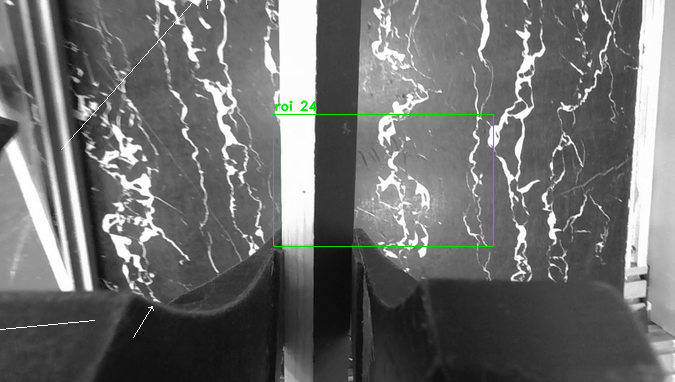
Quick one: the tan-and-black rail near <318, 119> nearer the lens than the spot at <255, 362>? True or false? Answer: false
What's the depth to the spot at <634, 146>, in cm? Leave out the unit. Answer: 34.4
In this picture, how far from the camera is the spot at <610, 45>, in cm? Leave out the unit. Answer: 32.0
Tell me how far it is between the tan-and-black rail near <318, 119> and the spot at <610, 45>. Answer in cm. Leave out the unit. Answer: 35.7
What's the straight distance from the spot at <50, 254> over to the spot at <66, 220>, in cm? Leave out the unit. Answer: 4.0
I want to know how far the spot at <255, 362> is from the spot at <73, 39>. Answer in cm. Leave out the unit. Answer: 36.2
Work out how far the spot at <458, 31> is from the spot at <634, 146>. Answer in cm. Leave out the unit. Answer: 21.6
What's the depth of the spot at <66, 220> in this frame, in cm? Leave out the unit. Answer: 33.7
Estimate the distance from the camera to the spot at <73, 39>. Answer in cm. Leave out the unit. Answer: 30.4
